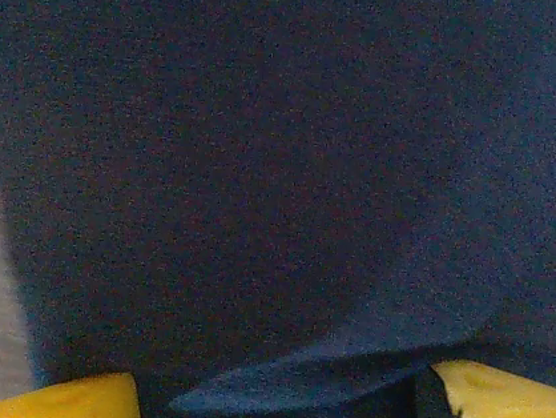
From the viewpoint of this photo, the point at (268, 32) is 83 mm away.
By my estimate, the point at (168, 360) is 92 mm from the camera.
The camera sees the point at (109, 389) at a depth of 83 mm.
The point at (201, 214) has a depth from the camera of 87 mm.
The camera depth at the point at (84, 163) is 83 mm.
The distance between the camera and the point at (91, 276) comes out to 87 mm.
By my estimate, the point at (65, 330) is 89 mm from the camera.
